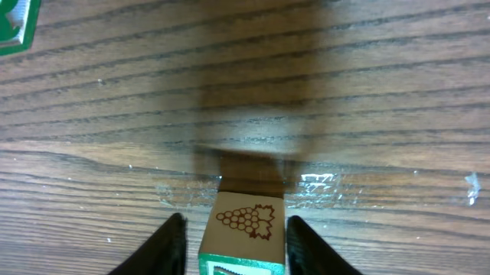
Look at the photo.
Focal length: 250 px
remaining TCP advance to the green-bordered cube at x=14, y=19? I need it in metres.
0.012 m
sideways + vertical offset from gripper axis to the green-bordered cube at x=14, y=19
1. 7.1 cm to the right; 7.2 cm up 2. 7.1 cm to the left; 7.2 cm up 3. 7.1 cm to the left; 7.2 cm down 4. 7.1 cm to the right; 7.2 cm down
2
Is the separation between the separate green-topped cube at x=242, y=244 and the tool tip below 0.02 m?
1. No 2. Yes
2
